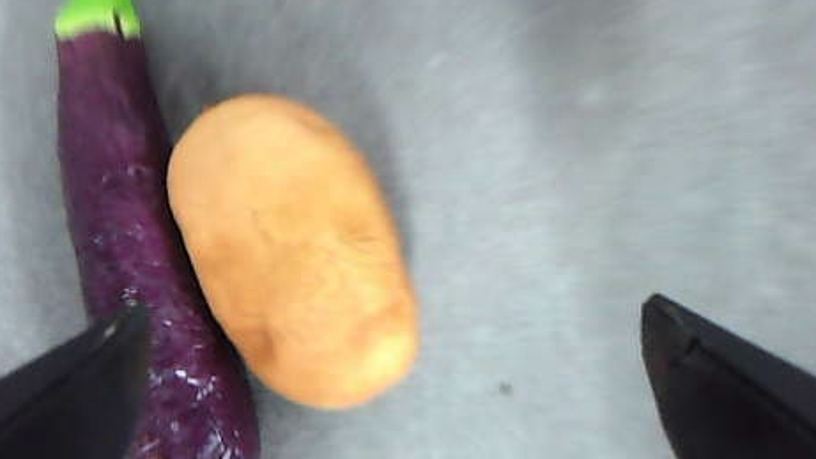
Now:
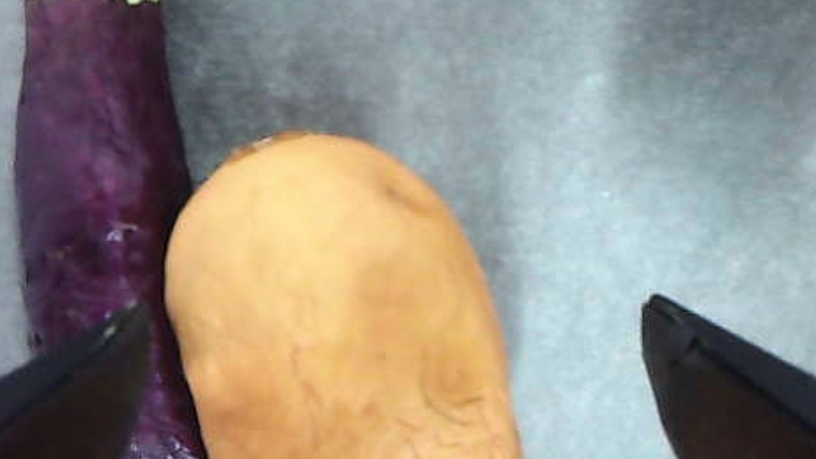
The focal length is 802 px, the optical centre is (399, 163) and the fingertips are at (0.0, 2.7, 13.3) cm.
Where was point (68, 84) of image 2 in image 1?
[91, 85]
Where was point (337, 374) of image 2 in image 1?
[281, 225]
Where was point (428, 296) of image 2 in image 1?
[333, 177]
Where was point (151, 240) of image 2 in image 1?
[154, 175]
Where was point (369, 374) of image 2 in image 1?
[301, 224]
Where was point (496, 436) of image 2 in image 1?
[388, 263]
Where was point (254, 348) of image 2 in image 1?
[228, 215]
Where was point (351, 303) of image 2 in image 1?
[285, 182]
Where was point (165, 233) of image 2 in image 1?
[163, 167]
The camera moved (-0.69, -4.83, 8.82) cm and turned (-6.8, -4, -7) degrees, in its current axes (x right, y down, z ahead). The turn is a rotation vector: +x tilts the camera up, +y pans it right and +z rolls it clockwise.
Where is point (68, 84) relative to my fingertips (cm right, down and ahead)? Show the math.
Match in image 1: (91, 85)
Lens distortion: small
Without the rotation = (91, 85) rotated by (6.8, 4, 7) degrees = (165, -43)
Shift in y = -43 - 84 = -127 px
Pixels from centre = -43 - 163 = -206 px
Depth = (focal length * move down - pixels from centre * move ahead) / shift = (802 * (-4.83) - (-206) * 8.82) / (-127) = (-3873.66 - (-1816.92)) / (-127) = -2056.74 / (-127) = 16.2 cm
Right of the camera = (x - centre x) * depth / focal length = (68 - 399) * 16.2 / 802 = -6.7 cm
Down from the camera = (y - centre y) * depth / focal length = (84 - 163) * 16.2 / 802 = -1.6 cm
From the fingertips = (right, down, depth) - fingertips = (-6.7, -1.6, 16.2) - (0.0, 2.7, 13.3) = (-6.7, -4.3, 2.9) cm
Is that point where the fingertips would close? no
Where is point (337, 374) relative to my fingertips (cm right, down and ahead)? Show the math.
Match in image 1: (281, 225)
Lens distortion: small
Without the rotation = (281, 225) rotated by (6.8, 4, 7) degrees = (337, 118)
Shift in y = 118 - 374 = -256 px
Pixels from centre = 118 - 163 = -45 px
Depth = (focal length * move down - pixels from centre * move ahead) / shift = (802 * (-4.83) - (-45) * 8.82) / (-256) = (-3873.66 - (-396.9)) / (-256) = -3476.76 / (-256) = 13.6 cm
Right of the camera = (x - centre x) * depth / focal length = (337 - 399) * 13.6 / 802 = -1.1 cm
Down from the camera = (y - centre y) * depth / focal length = (374 - 163) * 13.6 / 802 = 3.6 cm
From the fingertips = (right, down, depth) - fingertips = (-1.1, 3.6, 13.6) - (0.0, 2.7, 13.3) = (-1.1, 0.9, 0.3) cm
Is that point where the fingertips would close? yes
